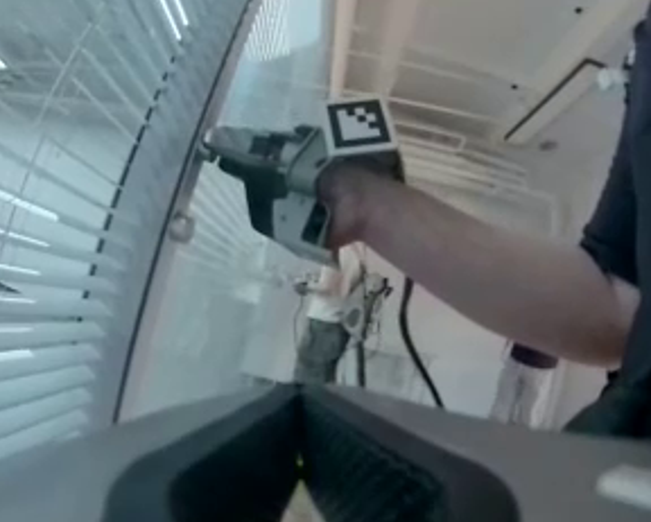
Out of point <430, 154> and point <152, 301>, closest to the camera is point <152, 301>.
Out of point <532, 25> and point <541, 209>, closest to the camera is point <532, 25>.
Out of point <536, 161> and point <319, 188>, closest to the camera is point <319, 188>.
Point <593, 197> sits 365 centimeters from the camera.
